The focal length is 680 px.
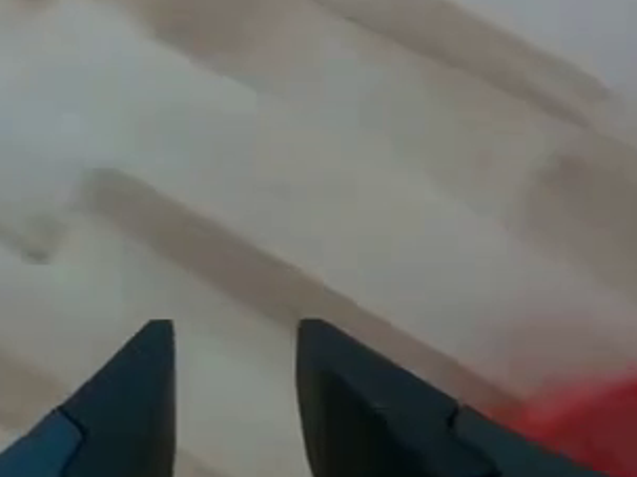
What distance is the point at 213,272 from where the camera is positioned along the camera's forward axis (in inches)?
9.22

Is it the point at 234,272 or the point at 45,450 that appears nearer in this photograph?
the point at 45,450

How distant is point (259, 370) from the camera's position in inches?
9.26

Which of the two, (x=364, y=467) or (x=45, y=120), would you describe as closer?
(x=364, y=467)

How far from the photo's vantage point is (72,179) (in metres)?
0.231

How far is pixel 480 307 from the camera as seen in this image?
239mm

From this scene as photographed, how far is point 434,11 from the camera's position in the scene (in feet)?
0.782

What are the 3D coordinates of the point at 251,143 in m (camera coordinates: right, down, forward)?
(-0.024, -0.032, 0.235)

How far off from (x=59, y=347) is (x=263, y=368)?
7.2 centimetres

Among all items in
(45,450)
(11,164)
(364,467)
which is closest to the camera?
(45,450)

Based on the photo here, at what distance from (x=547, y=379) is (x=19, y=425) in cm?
18.1

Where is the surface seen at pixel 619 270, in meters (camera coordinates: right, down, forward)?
(0.094, 0.010, 0.242)

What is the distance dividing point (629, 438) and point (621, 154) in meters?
0.089

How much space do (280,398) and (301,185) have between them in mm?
73

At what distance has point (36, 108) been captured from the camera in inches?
9.07

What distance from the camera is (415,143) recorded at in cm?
23.8

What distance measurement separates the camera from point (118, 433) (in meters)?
0.066

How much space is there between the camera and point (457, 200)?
0.783ft

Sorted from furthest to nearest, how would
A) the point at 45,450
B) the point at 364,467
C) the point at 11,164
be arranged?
the point at 11,164 → the point at 364,467 → the point at 45,450

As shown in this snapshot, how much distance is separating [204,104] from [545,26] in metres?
0.114

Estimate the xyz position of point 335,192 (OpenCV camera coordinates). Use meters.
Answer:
(0.005, -0.016, 0.237)

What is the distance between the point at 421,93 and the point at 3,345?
0.556ft

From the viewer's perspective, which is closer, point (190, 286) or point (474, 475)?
point (474, 475)
